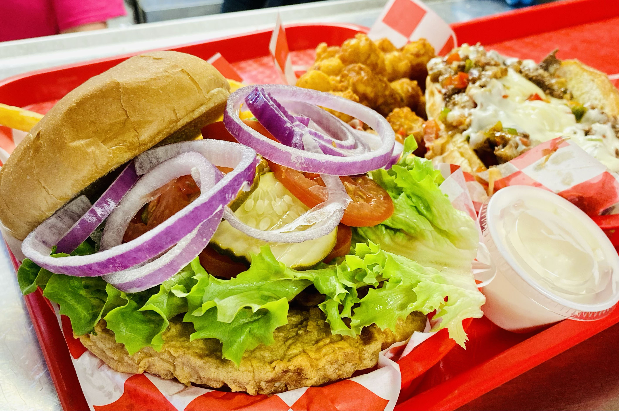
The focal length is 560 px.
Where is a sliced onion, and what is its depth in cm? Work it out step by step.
Location: (159, 232)
Edge pixels: (53, 271), (256, 158)
Apparent size = sqrt((256 - 53)^2 + (271 - 158)^2) = 232 px
Real size: about 7.2 cm
Depth = focal length * real size / apparent size = 560 * 7.2 / 232 = 17.4 cm
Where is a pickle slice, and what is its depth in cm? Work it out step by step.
Location: (271, 217)
Edge pixels: (223, 221), (334, 245)
Apparent size = sqrt((334 - 223)^2 + (245 - 221)^2) = 114 px
Real size: about 4.1 cm
Depth = focal length * real size / apparent size = 560 * 4.1 / 114 = 20.1 cm
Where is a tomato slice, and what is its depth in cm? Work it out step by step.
Location: (315, 188)
Edge pixels: (204, 127), (388, 216)
Apparent size = sqrt((388 - 204)^2 + (216 - 127)^2) = 204 px
Real size: about 7.7 cm
Depth = focal length * real size / apparent size = 560 * 7.7 / 204 = 21.1 cm
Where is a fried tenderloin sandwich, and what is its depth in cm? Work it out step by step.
Location: (234, 229)
Edge pixels: (0, 177), (483, 296)
Apparent size = sqrt((483 - 0)^2 + (296 - 177)^2) = 497 px
Real size: about 17.0 cm
Depth = focal length * real size / apparent size = 560 * 17.0 / 497 = 19.2 cm
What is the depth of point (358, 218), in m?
0.206
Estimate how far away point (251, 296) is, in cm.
18.2
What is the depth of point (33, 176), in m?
0.181
